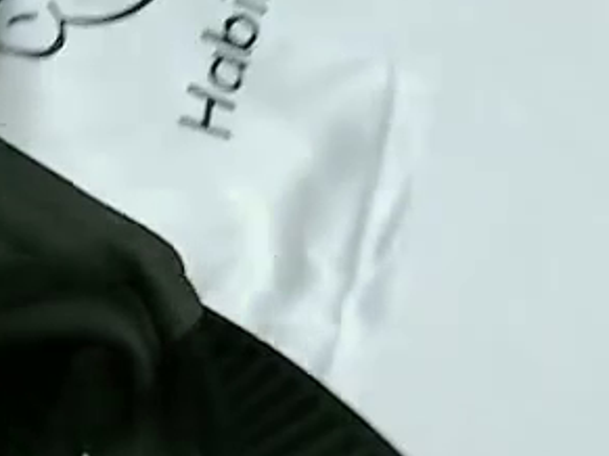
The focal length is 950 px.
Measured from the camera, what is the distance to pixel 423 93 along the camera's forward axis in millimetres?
422

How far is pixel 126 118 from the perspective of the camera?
0.982 ft

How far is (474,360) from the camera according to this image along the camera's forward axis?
1.298 ft

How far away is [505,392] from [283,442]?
0.308 metres

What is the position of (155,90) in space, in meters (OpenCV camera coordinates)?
(-0.049, -0.045, 0.308)

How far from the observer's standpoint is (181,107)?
31.1 centimetres

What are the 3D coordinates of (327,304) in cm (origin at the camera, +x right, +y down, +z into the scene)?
(0.7, 2.5, 32.1)

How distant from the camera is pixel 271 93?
0.333 metres

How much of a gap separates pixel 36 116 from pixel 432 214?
0.184 meters

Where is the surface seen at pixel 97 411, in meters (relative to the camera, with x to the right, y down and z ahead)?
(-0.027, 0.024, 0.124)

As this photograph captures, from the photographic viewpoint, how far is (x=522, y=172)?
1.438 ft

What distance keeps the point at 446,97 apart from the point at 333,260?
0.132m

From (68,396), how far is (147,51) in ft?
0.706

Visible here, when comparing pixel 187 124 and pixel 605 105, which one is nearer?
pixel 187 124

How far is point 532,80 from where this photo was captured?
0.459m

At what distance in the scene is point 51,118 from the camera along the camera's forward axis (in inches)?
11.22

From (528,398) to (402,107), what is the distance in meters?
0.127

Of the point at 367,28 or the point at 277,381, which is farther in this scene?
the point at 367,28

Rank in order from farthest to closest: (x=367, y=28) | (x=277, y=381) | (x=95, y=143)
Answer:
(x=367, y=28)
(x=95, y=143)
(x=277, y=381)

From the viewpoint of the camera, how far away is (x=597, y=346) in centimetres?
43.0

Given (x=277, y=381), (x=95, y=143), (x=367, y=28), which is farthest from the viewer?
(x=367, y=28)

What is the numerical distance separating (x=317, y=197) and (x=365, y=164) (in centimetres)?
3.2
